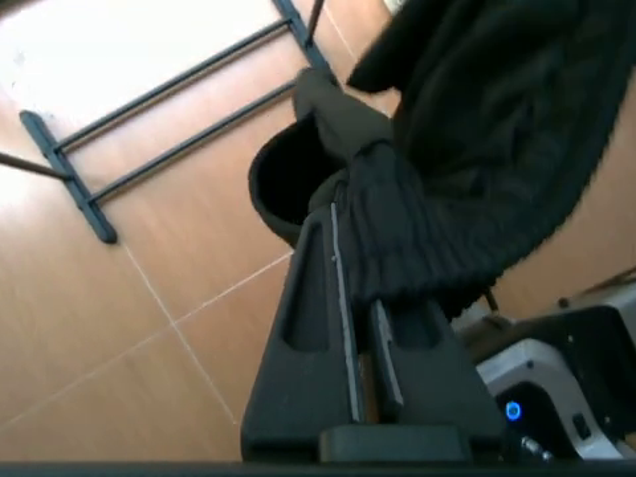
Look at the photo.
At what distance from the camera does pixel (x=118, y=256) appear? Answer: 52.0 in
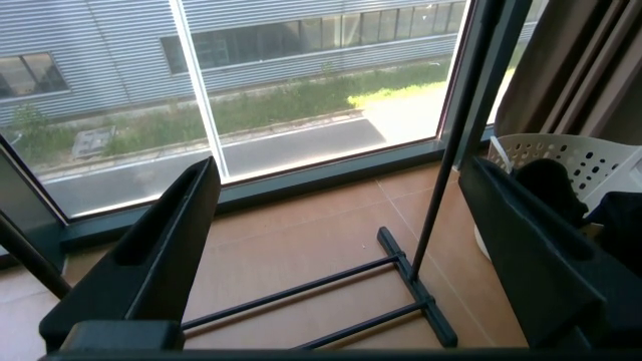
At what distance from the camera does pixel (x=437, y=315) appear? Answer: 22.1 in
